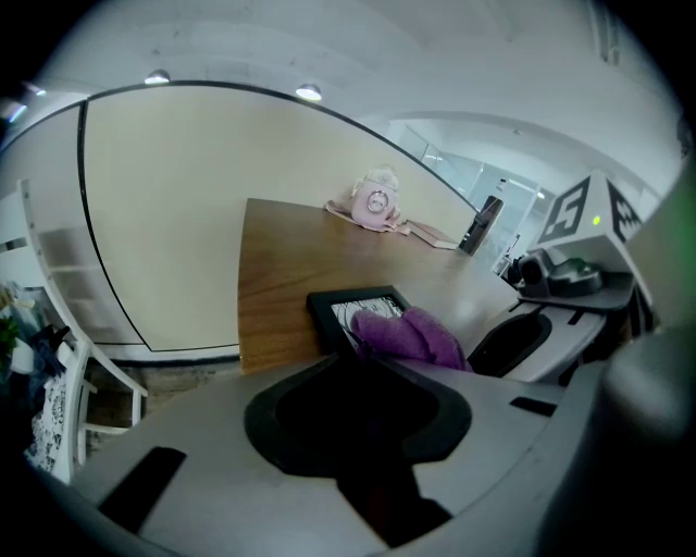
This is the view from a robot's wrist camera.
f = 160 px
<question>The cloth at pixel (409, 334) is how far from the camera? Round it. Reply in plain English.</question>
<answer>The cloth at pixel (409, 334) lies at roughly 10 cm from the camera.</answer>
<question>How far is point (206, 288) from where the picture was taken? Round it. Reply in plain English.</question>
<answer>The distance from the camera to point (206, 288) is 43 cm.</answer>
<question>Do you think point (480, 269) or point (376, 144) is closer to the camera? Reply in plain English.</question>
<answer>Out of point (480, 269) and point (376, 144), closest to the camera is point (376, 144).</answer>
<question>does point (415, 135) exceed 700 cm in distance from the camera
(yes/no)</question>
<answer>no</answer>
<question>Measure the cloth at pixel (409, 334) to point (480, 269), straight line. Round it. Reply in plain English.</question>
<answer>The segment joining the cloth at pixel (409, 334) and point (480, 269) has a length of 70 cm.</answer>
